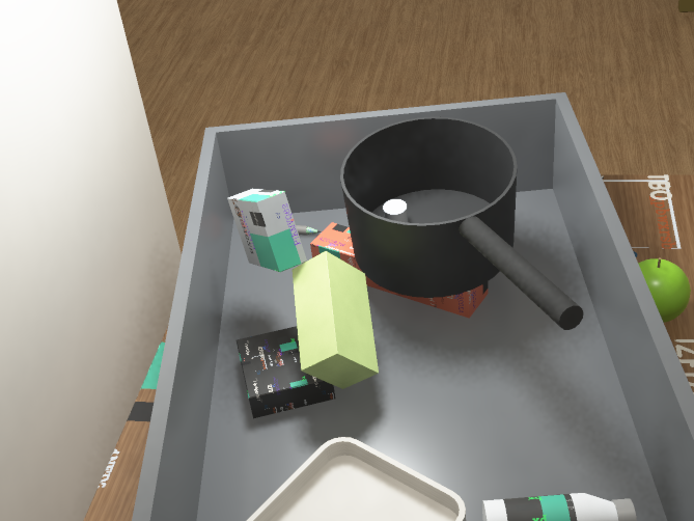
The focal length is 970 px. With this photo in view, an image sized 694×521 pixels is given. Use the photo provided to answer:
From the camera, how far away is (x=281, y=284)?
1.038 meters

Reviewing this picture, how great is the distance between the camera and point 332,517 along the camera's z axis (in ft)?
2.579

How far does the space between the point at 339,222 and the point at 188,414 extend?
37.7 cm

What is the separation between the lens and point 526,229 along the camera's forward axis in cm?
107.2

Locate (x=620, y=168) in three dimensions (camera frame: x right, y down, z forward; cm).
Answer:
(63.0, -21.1, 223.9)

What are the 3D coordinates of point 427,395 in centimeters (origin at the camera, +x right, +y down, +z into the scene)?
(7.4, 12.4, 88.7)

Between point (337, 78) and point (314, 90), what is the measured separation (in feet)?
0.291

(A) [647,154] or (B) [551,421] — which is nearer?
(B) [551,421]

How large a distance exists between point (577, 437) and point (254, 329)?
13.32 inches

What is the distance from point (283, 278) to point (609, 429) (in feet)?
1.255

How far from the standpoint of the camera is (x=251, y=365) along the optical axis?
90.2 cm

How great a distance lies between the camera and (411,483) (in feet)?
2.617

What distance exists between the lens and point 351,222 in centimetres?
94.6

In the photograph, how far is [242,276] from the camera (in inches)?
41.57

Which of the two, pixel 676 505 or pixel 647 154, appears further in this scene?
pixel 647 154

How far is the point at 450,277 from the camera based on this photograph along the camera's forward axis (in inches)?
36.39
